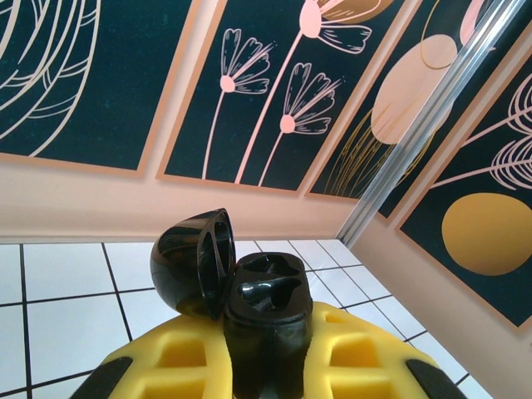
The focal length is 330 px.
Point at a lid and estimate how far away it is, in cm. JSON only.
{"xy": [193, 257], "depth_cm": 7.1}
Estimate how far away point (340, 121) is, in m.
0.664
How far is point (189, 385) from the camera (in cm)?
5.9
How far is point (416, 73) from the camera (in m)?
0.698
